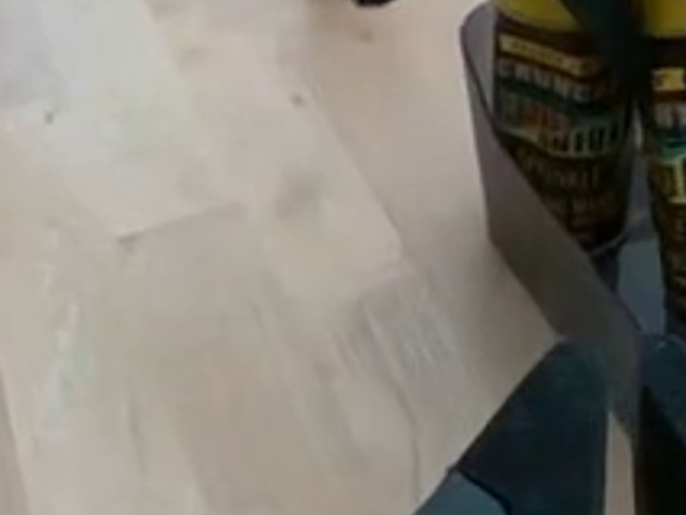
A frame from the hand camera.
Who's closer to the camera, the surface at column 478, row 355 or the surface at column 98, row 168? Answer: The surface at column 478, row 355.
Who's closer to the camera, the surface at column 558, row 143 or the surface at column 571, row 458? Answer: The surface at column 571, row 458.
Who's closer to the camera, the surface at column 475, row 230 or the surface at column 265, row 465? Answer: The surface at column 265, row 465.
